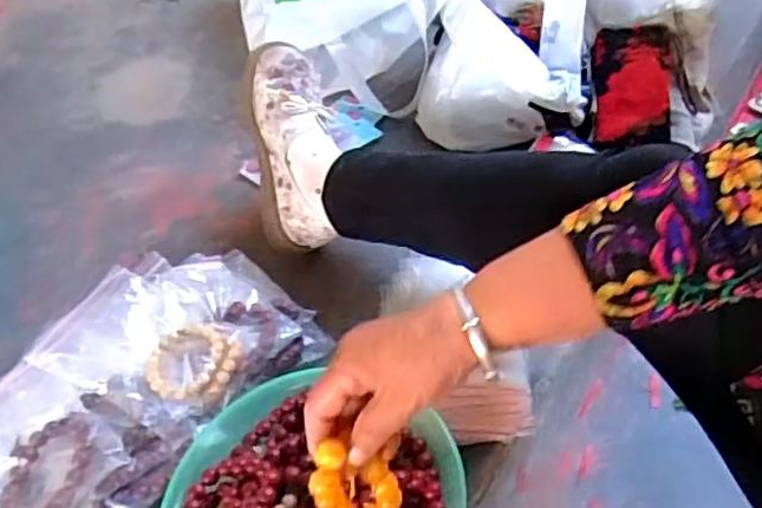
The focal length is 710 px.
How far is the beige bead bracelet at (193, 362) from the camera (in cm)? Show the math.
Endpoints: (146, 362), (240, 362)
Physical span: about 8.7 cm
Span in pixels = 240 - 146 = 94 px
Distance from the camera = focal length * physical span / span in pixels = 710 * 8.7 / 94 = 65.7 cm
